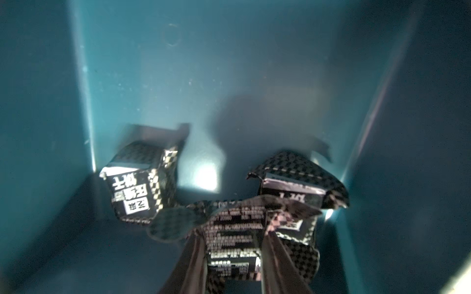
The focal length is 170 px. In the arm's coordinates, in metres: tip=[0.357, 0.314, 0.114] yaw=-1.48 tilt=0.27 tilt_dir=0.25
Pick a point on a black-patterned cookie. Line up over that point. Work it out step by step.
Black-patterned cookie: at (234, 228)
Where the gripper would land: (233, 238)
Offset right in the image ~ 0.001 m
Offset up in the image ~ 0.015 m
Image right, in the arm's axes = (cos(yaw), sin(yaw)) = (cos(-1.48), sin(-1.48)) = (0.091, -0.996)
Image up, in the arm's axes = (-sin(yaw), cos(yaw)) = (0.996, 0.091)
Move = offset right * image right + offset up * image up = 0.001 * (0.091, -0.996) + 0.015 * (0.996, 0.091) = (0.015, 0.000) m
Goal = tip + move = (0.357, 0.314) + (0.015, 0.000) = (0.372, 0.314) m
Length of the move = sqrt(0.015**2 + 0.000**2) = 0.015 m
Lined up before the move (within 0.02 m)? 0.015 < 0.02, so yes
